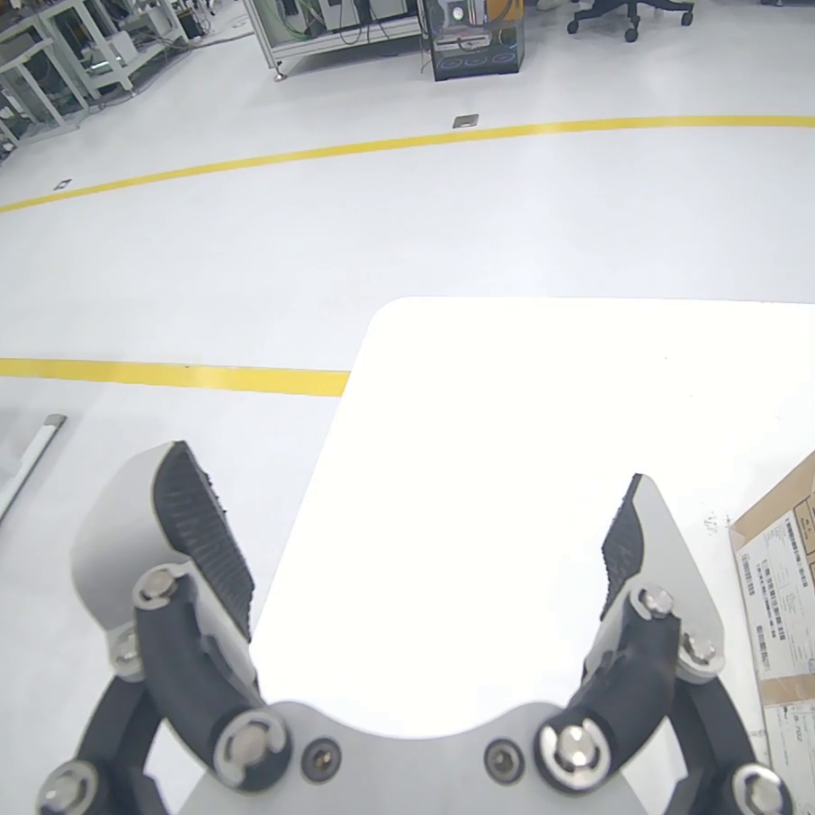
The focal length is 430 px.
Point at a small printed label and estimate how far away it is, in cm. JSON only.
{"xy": [790, 642], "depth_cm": 27.8}
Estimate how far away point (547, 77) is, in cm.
220.9
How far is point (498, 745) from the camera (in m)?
0.061
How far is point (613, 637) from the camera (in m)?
0.084
